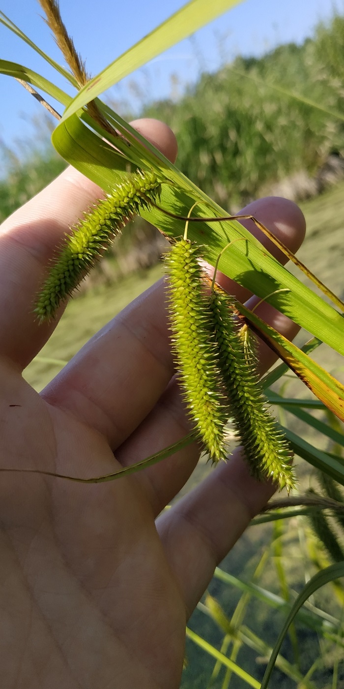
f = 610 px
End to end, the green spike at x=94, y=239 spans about 4.4 centimeters.
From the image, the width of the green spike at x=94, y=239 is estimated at 0.9 centimeters.
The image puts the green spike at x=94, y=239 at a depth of 15.0 centimeters.
